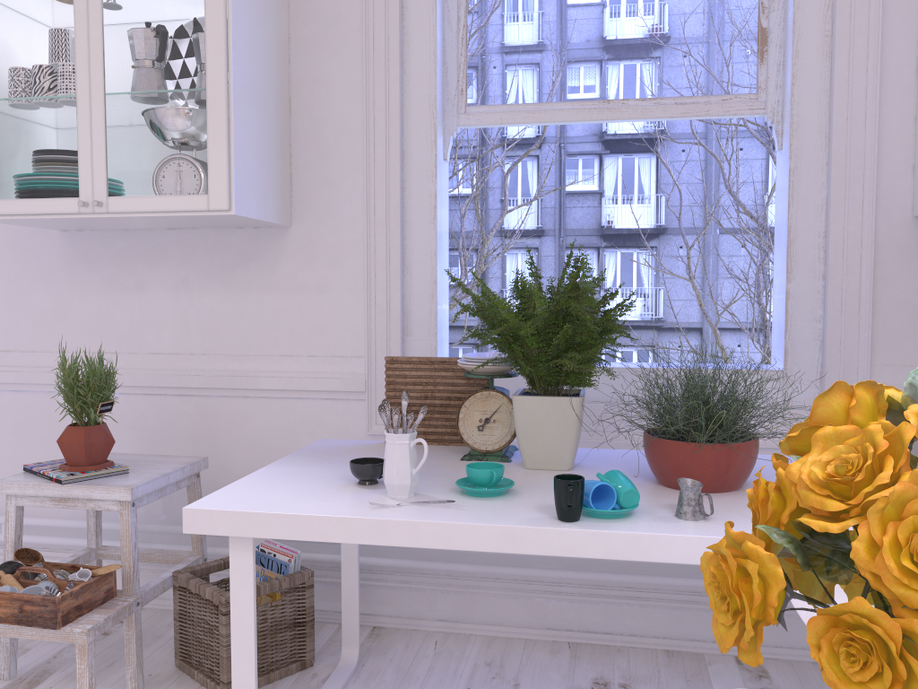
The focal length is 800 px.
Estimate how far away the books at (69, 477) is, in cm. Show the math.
Endpoints: (23, 469), (129, 469)
Real size ≈ 29.1 cm
Apparent size = 129 - 23 = 106 px
Distance from the camera = focal length × real size / apparent size = 800 × 29.1 / 106 = 219.6 cm
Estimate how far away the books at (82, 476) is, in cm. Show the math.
Endpoints: (24, 470), (129, 471)
Real size ≈ 28.8 cm
Apparent size = √((129 - 24)² + (471 - 470)²) = 105 px
Distance from the camera = focal length × real size / apparent size = 800 × 28.8 / 105 = 219.4 cm
